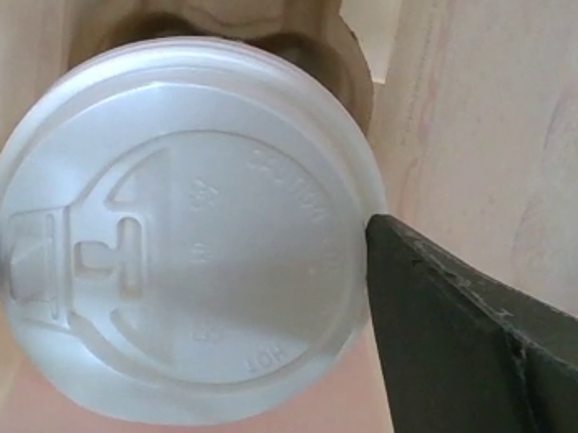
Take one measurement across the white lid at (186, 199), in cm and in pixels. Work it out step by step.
True size ~ 8.1 cm
Edges: (186, 38), (186, 423)
Apparent size = 423 - 38 = 385 px
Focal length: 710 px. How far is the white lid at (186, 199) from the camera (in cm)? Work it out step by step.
Depth = focal length * true size / apparent size = 710 * 8.1 / 385 = 14.9 cm
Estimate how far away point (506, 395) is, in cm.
8.3
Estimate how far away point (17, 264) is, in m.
0.142
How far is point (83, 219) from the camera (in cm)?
14.1
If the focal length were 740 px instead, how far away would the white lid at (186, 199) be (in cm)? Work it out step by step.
Depth = focal length * true size / apparent size = 740 * 8.1 / 385 = 15.6 cm
